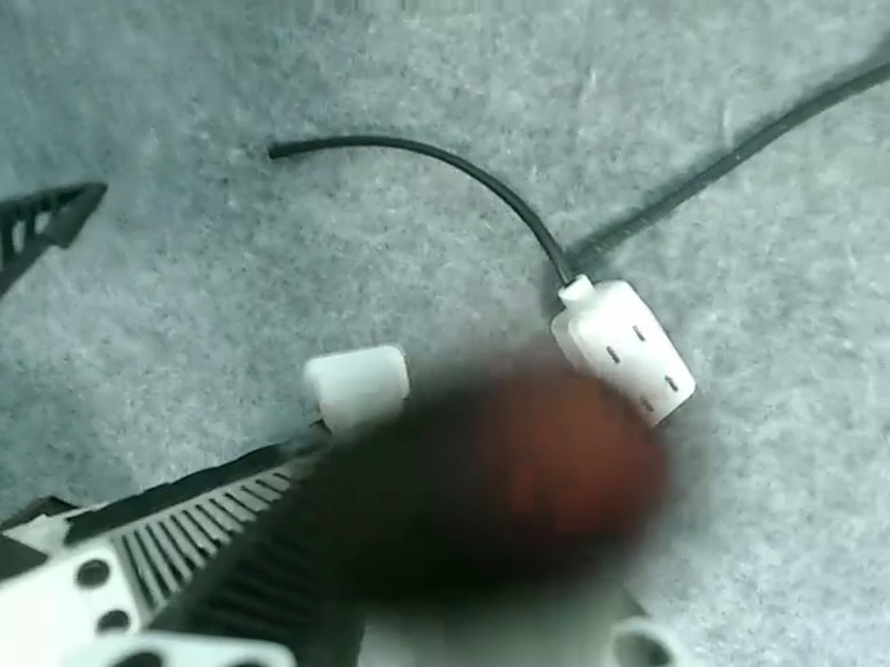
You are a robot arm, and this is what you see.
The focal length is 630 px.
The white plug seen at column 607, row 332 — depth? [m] approx. 0.208 meters
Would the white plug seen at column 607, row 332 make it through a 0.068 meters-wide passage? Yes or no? yes
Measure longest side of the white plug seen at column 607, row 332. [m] approx. 0.055 meters
